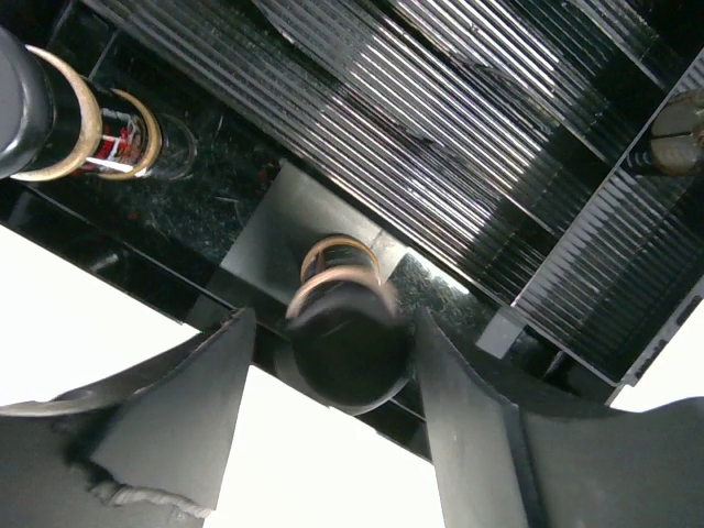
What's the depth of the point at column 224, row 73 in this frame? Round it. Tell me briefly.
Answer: Depth: 20 centimetres.
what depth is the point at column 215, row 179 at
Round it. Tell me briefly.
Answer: Maybe 22 centimetres.
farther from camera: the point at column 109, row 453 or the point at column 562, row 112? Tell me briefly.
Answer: The point at column 562, row 112 is further.
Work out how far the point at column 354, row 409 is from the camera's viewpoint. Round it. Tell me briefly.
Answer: Approximately 13 centimetres.
